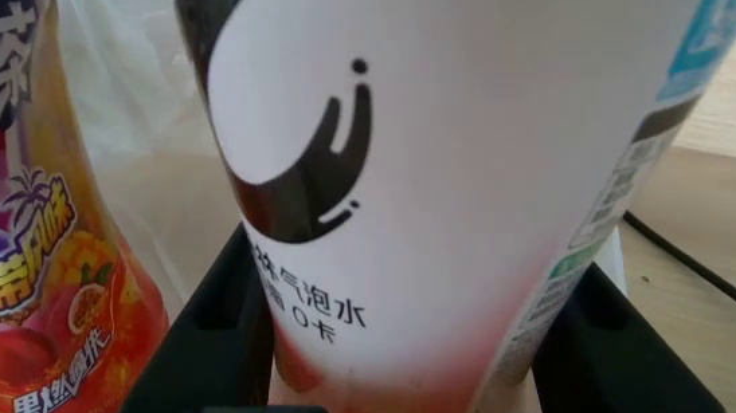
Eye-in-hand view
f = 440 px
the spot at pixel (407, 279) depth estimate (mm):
60
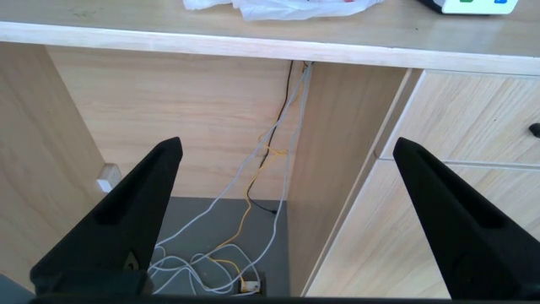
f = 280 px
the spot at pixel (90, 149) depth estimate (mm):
1004
